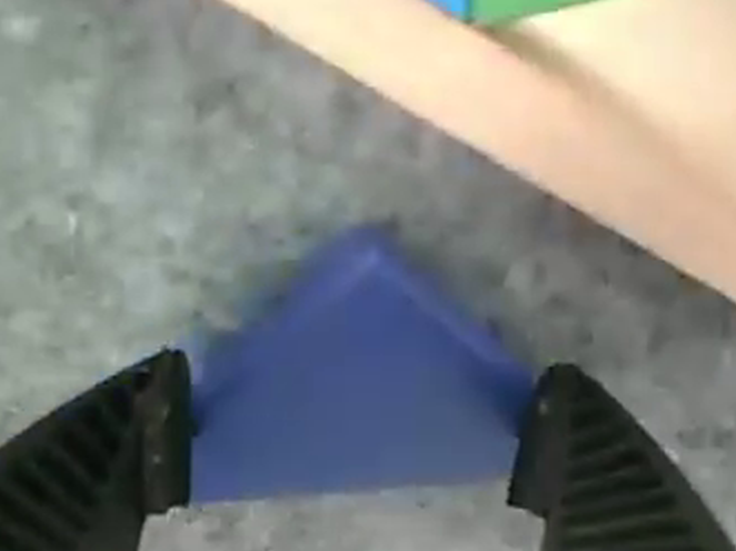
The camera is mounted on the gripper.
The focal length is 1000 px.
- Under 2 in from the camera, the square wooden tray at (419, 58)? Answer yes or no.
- no
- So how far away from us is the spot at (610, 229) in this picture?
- around 5 in
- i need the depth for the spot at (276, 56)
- around 4 in
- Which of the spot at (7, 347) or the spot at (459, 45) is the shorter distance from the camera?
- the spot at (459, 45)
